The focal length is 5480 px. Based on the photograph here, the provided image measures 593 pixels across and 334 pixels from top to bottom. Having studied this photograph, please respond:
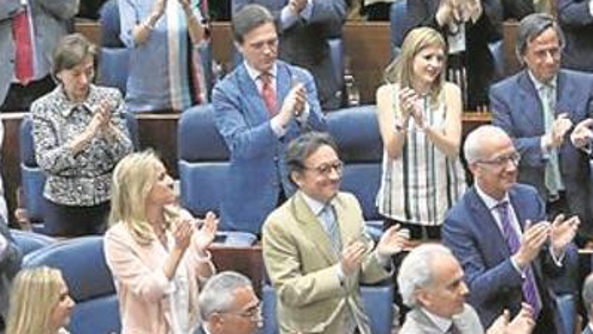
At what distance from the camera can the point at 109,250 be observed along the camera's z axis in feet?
50.8

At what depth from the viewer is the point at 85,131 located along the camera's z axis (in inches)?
679

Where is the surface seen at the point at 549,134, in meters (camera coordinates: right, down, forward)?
(0.78, -0.10, 16.82)

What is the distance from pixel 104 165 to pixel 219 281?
4.22 m

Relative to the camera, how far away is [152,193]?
15.4m

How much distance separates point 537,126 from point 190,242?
180 cm

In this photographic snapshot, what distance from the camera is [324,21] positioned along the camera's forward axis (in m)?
18.8

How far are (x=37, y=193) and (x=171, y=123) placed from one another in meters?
0.74

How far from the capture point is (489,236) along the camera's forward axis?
15.2 metres

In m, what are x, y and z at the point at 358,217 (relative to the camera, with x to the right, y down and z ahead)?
(0.18, 0.14, 15.39)

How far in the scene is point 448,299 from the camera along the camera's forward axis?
43.5 feet

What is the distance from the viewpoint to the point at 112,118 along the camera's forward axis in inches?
682

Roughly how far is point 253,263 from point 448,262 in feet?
11.8

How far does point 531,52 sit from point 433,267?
3679 millimetres

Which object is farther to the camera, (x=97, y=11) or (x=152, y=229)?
(x=97, y=11)

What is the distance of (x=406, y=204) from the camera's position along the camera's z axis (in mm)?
16809

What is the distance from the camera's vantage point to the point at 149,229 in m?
15.5

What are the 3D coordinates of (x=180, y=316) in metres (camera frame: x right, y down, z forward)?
(-0.33, 0.43, 15.54)

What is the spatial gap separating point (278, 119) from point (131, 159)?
1.51 meters

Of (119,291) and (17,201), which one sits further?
(17,201)
